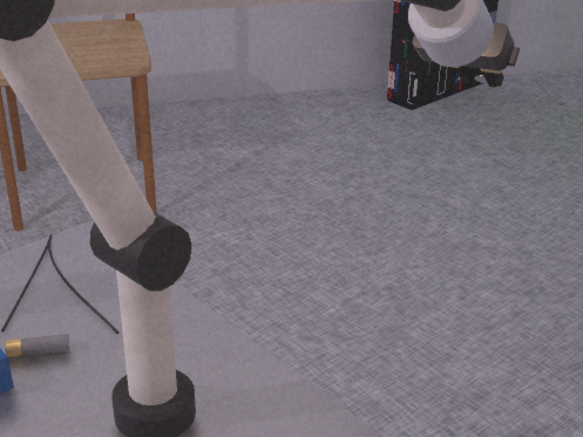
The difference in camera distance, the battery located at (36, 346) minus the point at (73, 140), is 0.3 m.
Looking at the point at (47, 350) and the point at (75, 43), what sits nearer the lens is the point at (47, 350).
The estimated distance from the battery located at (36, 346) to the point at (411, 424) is 1.1 m.
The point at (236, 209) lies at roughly 2.7 m from the camera.
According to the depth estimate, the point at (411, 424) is 1.9 m from the camera.
